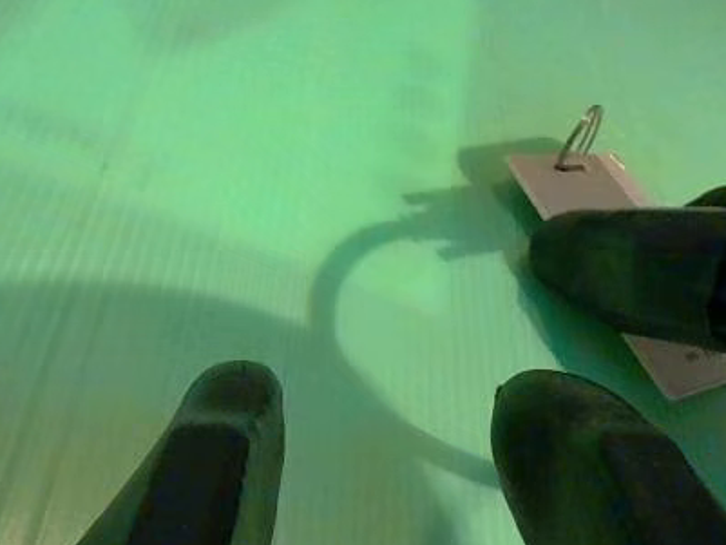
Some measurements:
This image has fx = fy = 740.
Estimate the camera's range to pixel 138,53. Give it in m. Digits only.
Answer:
0.202
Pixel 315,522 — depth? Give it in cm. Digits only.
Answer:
12.9
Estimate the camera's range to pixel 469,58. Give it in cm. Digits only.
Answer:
25.3
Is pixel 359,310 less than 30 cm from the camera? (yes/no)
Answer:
Yes.
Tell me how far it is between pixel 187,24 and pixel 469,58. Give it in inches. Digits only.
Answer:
3.7
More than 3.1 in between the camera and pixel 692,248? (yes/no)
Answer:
Yes.
